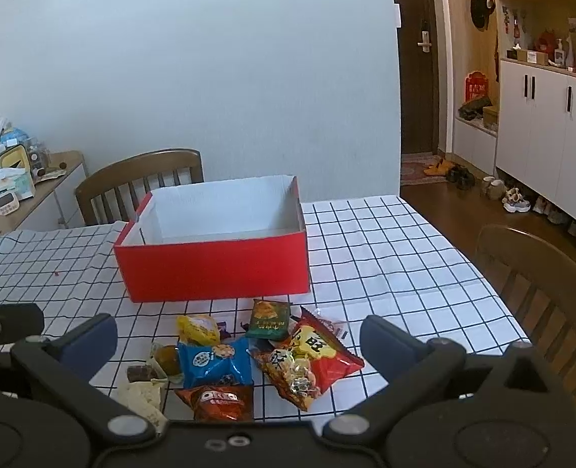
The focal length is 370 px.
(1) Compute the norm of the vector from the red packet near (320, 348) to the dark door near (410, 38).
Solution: 10.3ft
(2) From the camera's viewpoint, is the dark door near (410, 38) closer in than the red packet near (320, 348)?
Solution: no
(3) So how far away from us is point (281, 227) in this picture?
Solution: 2.4ft
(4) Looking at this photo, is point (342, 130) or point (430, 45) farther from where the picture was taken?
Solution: point (430, 45)
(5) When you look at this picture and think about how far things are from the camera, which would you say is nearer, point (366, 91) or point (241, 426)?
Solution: point (241, 426)
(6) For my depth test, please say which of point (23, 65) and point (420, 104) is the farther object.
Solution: point (420, 104)
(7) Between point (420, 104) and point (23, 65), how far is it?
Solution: 9.8ft
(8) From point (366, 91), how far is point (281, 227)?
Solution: 3.0ft
